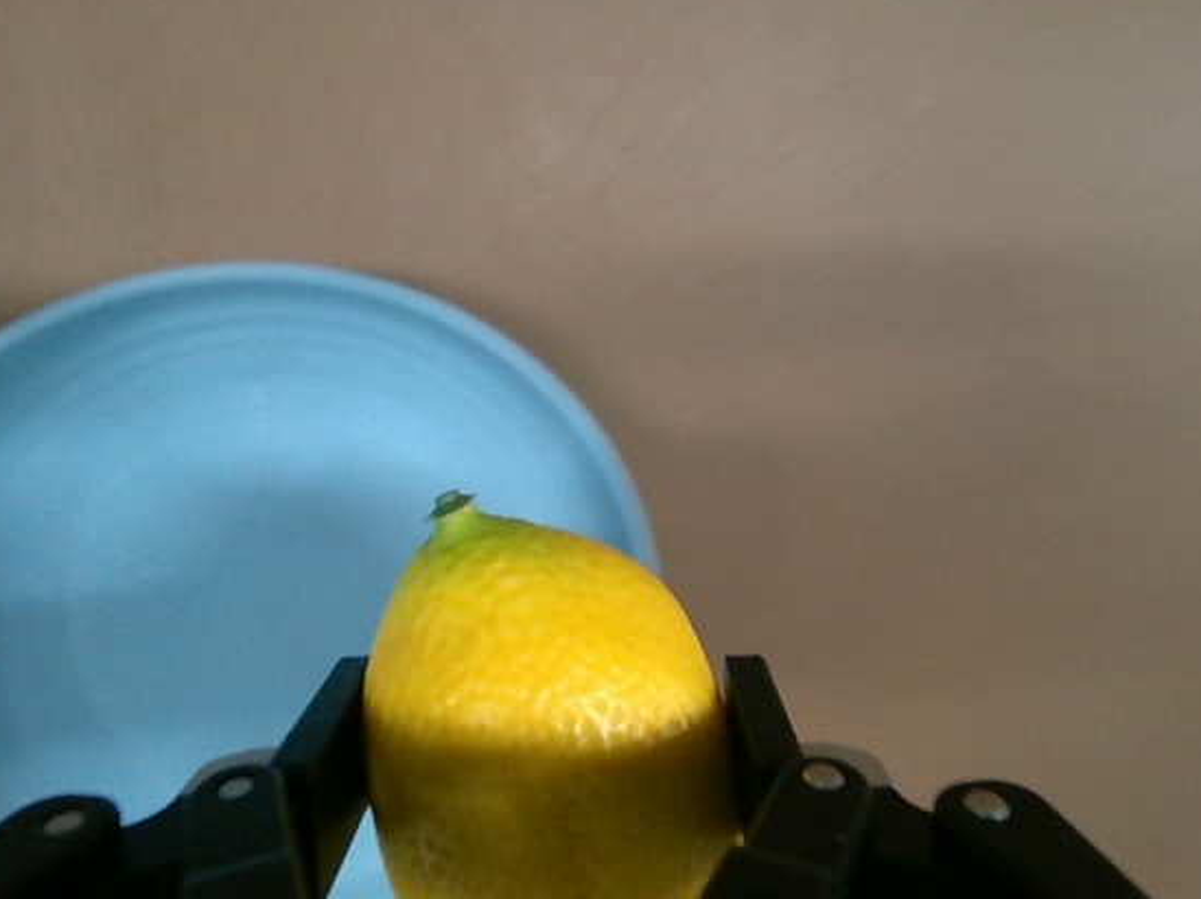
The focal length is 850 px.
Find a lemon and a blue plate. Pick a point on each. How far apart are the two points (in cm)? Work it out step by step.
Lemon: pixel (539, 690), depth ≈ 12.6 cm
Blue plate: pixel (167, 484), depth ≈ 21.4 cm
Offset in the image plane ≈ 10.4 cm
Depth offset = 21.4 - 12.6 = 8.8 cm
Distance = √(offset in the image plane² + depth offset²) = √(10.4² + 8.8²) = 13.6 cm
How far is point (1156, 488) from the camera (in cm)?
30.4
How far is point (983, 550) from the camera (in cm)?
28.9
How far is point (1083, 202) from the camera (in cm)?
27.7
